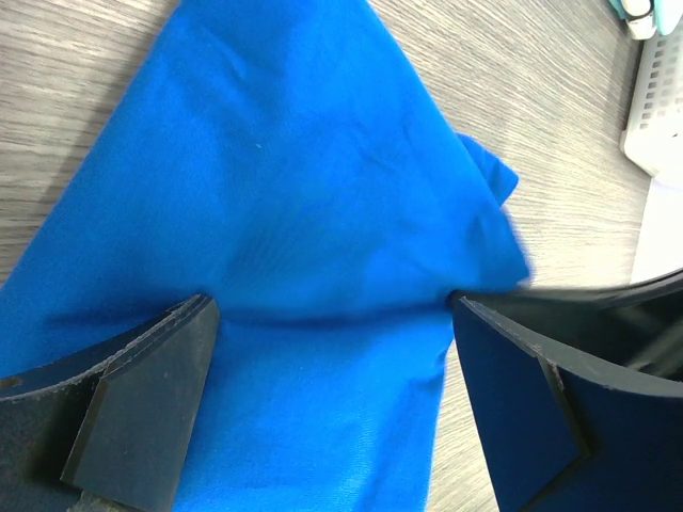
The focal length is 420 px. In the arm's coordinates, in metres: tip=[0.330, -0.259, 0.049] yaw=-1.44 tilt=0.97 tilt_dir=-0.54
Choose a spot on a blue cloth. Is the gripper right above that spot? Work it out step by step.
Blue cloth: at (275, 170)
Spot straight below the gripper: (295, 297)
Error right in the image ≈ -0.009 m
Error up in the image ≈ 0.049 m
Image right, in the arm's axes = (cos(yaw), sin(yaw)) = (cos(-1.44), sin(-1.44)) = (0.130, -0.991)
Image up, in the arm's axes = (-sin(yaw), cos(yaw)) = (0.991, 0.130)
Move = error right · image right + error up · image up = -0.009 · (0.130, -0.991) + 0.049 · (0.991, 0.130) = (0.047, 0.015) m
Target = tip + move = (0.330, -0.259) + (0.047, 0.015) = (0.377, -0.244) m
Distance to move = √(0.047² + 0.015²) = 0.049 m
Lined up (within 0.02 m)? 0.049 ≥ 0.02, so no
